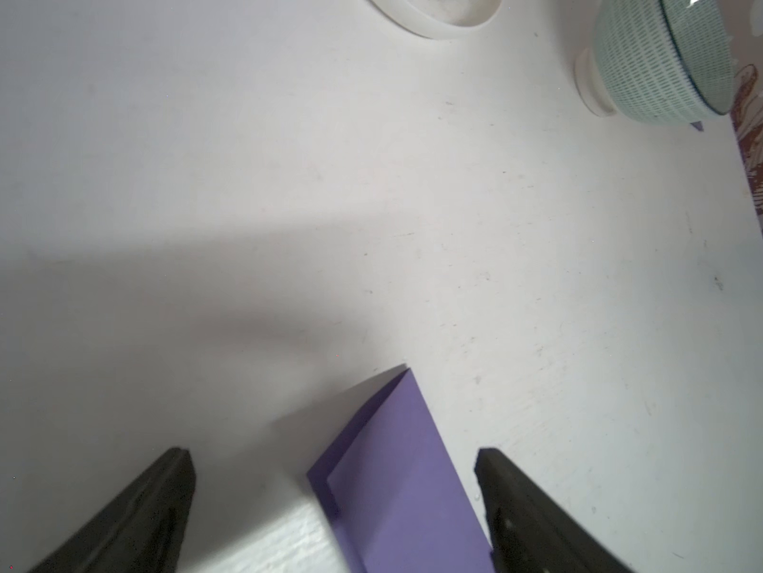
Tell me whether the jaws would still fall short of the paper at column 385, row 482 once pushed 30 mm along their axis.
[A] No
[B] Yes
[A] No
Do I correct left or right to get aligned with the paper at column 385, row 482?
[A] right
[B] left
[A] right
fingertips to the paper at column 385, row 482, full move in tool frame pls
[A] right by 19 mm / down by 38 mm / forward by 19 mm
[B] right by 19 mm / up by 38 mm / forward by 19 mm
[A] right by 19 mm / down by 38 mm / forward by 19 mm
